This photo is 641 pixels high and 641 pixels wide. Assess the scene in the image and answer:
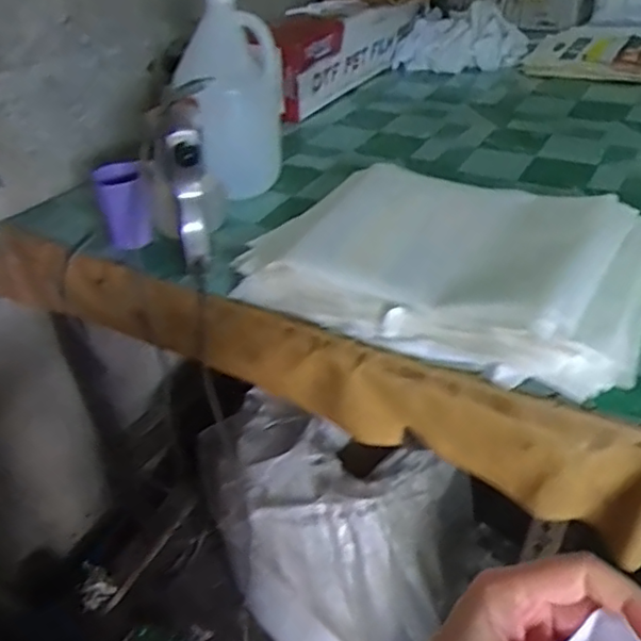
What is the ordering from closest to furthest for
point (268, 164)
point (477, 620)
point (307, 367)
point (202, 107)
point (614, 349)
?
point (477, 620)
point (614, 349)
point (307, 367)
point (202, 107)
point (268, 164)

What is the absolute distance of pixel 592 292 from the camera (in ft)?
2.317

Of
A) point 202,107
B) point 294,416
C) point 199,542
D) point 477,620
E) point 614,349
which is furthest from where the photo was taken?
point 199,542

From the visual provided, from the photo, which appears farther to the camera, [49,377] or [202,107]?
[49,377]

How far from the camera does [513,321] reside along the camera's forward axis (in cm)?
66.0

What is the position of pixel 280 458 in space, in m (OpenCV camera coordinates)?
(-0.064, 0.220, 1.046)

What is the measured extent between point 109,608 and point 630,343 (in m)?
1.061

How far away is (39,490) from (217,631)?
0.418 metres

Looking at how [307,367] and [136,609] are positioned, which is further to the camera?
[136,609]

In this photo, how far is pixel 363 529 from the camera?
101.2 centimetres

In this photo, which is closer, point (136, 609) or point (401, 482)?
point (401, 482)

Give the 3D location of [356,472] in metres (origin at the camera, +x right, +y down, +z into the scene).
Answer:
(0.058, 0.249, 1.074)

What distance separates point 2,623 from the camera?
2.909 ft

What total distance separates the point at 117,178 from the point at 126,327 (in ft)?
0.726

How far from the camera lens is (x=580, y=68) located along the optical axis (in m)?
1.400

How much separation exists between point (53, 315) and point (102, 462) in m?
0.409

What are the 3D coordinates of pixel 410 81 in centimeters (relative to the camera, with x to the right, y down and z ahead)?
(21.1, -56.0, 153.3)

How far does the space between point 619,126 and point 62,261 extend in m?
0.962

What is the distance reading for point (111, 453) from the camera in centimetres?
127.7

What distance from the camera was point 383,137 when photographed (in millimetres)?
1177

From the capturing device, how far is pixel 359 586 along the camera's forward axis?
41.16 inches

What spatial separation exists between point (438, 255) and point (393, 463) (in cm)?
39.1

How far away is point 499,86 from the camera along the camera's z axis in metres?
1.366
